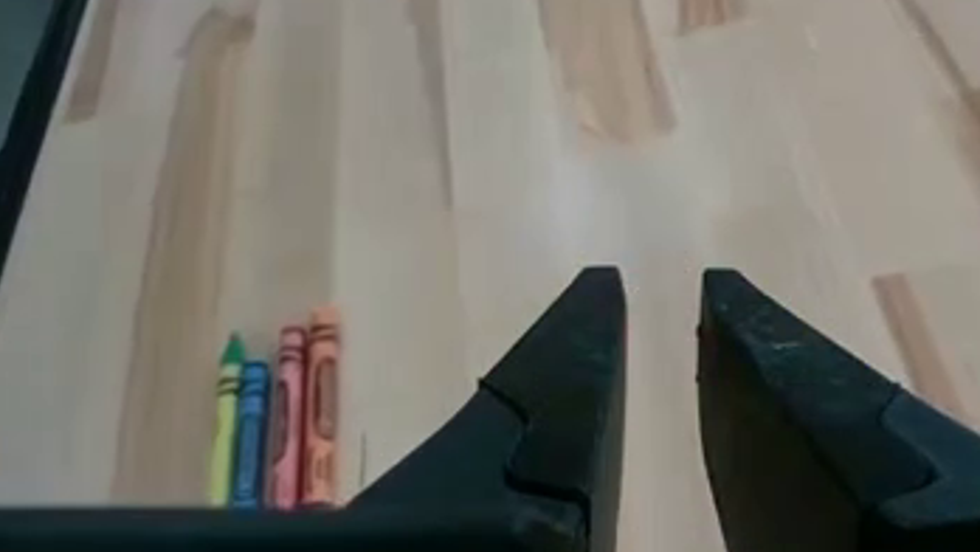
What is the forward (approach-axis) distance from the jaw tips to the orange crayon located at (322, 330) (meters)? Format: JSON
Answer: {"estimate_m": 0.175}
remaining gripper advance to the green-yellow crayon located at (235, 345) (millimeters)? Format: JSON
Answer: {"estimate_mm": 178}
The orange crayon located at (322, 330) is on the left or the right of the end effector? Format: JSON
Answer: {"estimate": "left"}
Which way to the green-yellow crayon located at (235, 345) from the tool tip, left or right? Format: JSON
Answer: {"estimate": "left"}
